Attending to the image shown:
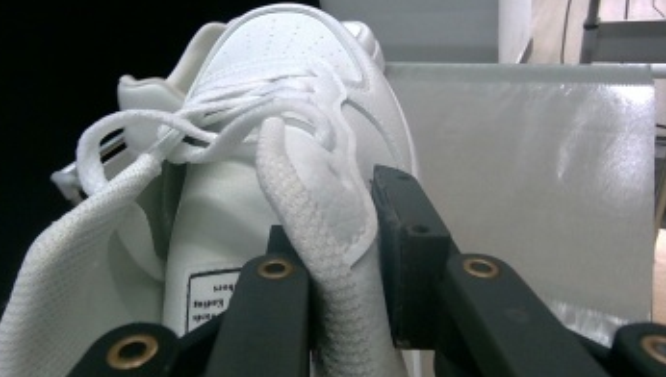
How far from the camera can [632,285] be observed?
0.192 metres

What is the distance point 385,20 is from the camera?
5.625ft

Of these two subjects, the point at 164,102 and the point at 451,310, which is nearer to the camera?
the point at 451,310

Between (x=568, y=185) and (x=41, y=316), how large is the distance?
26.2 centimetres

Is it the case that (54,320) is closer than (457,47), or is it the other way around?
(54,320)

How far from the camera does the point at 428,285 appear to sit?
0.078 meters

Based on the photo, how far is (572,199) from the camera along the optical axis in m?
0.242

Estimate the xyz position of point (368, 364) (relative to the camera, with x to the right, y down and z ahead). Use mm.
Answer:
(6, 31, 75)

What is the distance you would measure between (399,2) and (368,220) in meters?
1.738

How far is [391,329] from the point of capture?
81 millimetres

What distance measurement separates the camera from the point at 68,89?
102.4 centimetres

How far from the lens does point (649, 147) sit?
265 mm

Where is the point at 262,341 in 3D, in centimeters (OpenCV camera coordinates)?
(-1.0, 2.1, 5.8)

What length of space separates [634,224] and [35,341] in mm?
255

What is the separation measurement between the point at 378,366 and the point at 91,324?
6.4cm

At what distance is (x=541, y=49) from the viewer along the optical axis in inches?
84.47

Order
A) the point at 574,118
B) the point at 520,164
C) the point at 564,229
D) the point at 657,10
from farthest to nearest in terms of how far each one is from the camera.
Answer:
the point at 657,10 > the point at 574,118 > the point at 520,164 > the point at 564,229

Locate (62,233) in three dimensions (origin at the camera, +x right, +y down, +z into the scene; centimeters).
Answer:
(-5.5, 0.9, 8.2)

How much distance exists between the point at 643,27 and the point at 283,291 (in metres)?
1.788

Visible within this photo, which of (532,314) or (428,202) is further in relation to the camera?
(428,202)

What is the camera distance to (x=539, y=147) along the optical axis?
0.286 meters

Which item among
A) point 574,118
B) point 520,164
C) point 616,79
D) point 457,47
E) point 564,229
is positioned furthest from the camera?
point 457,47

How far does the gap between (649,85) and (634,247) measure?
0.173 meters
